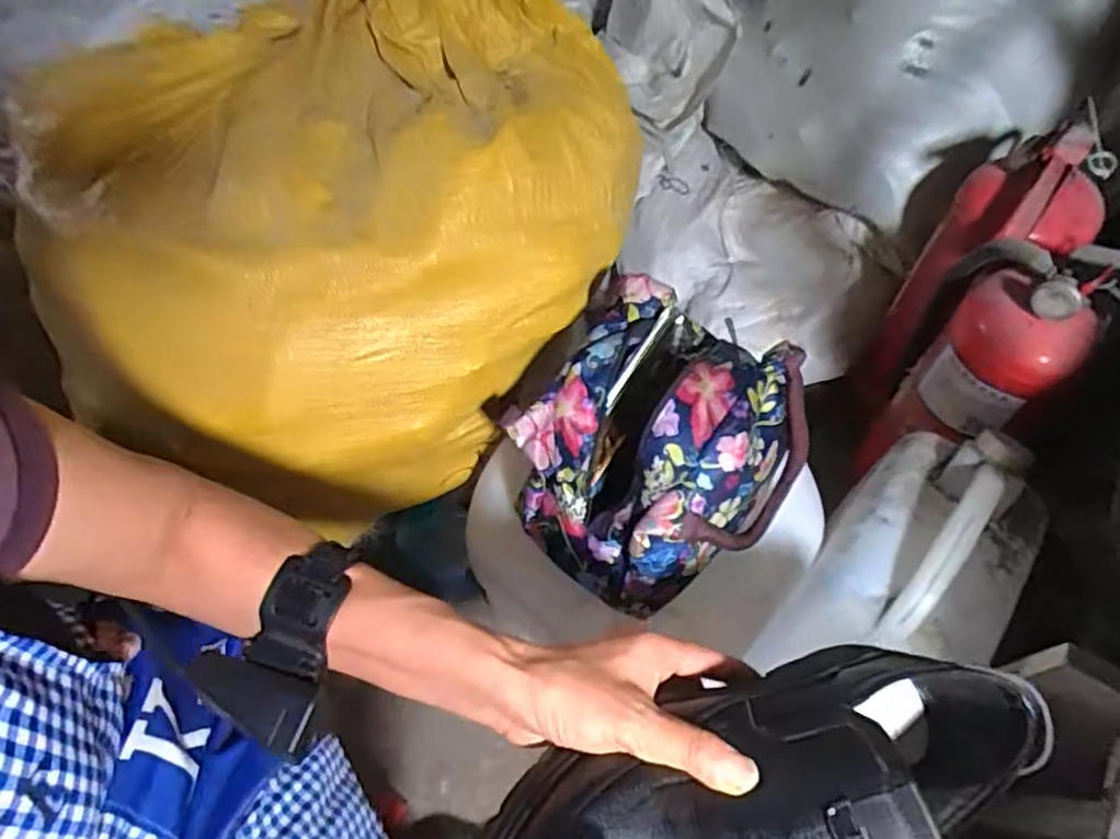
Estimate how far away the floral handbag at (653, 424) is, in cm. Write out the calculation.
Endpoints: (787, 342), (592, 594)
Physical size ≈ 25.0 cm
Size in pixels = √((787 − 592)² + (594 − 342)²) = 319 px
Focal length ≈ 670 px
Depth = focal length × physical size ÷ size in pixels = 670 × 25.0 ÷ 319 = 52.5 cm
